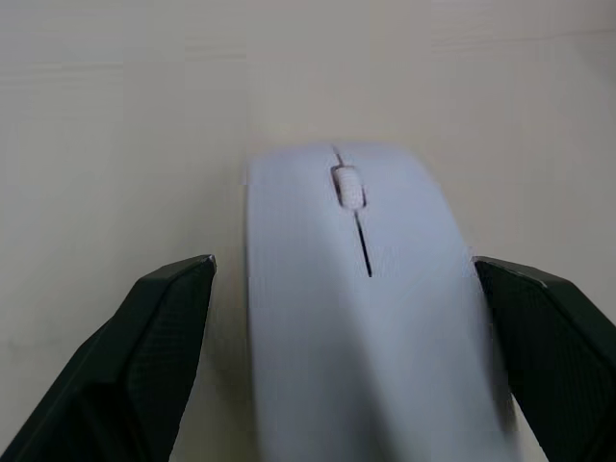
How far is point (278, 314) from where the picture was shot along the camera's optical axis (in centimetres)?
7.6

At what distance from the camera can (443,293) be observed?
83mm

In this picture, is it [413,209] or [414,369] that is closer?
[414,369]

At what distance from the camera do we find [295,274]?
82mm

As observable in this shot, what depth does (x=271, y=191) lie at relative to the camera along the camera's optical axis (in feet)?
0.316

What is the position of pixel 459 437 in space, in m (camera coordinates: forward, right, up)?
(0.068, 0.027, -0.037)

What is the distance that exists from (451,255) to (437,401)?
0.036 m

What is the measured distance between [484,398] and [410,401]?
1.7 cm

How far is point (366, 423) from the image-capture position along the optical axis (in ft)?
0.215

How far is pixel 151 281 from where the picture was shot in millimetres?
74

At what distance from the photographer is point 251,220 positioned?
93mm

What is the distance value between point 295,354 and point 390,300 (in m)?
0.022

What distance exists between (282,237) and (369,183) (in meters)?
0.028

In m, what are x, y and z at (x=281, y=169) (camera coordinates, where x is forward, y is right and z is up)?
(0.100, -0.007, 0.016)

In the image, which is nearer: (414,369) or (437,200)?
(414,369)

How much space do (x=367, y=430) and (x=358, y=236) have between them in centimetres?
4.0

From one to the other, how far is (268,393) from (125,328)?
2.8 centimetres

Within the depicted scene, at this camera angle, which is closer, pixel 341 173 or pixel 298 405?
pixel 298 405

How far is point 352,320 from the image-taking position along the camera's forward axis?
7.3 centimetres

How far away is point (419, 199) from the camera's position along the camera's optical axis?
100mm

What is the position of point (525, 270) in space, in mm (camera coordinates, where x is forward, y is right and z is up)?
(81, 47, -9)
